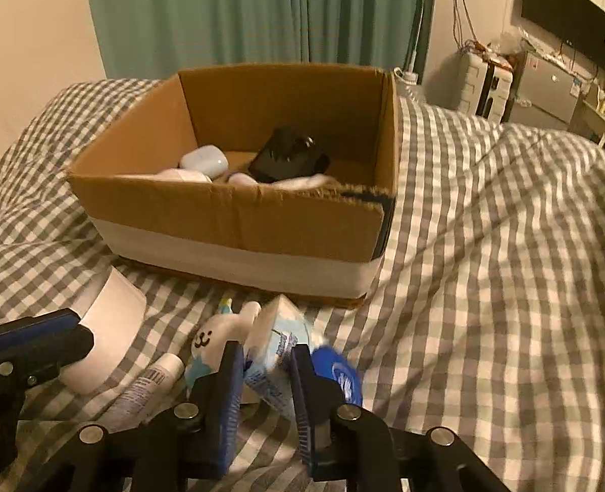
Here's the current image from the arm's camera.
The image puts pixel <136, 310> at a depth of 152 mm.
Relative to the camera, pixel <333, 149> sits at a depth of 325 mm.
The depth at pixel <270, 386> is 117 mm.
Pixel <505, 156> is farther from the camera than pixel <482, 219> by 52 mm.
